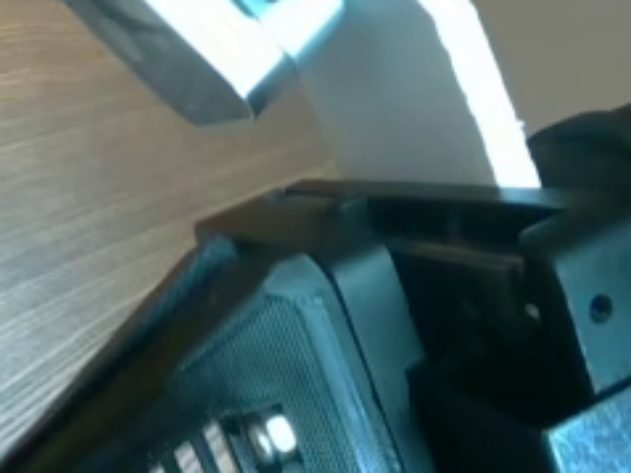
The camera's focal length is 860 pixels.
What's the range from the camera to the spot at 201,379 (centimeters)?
about 11.2 cm
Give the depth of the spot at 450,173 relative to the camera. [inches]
about 5.2 in
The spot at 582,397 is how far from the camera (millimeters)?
about 100 mm
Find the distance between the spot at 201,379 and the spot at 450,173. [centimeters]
about 4.9 cm
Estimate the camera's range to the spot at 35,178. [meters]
about 0.415 m
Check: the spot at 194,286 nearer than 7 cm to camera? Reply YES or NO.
NO
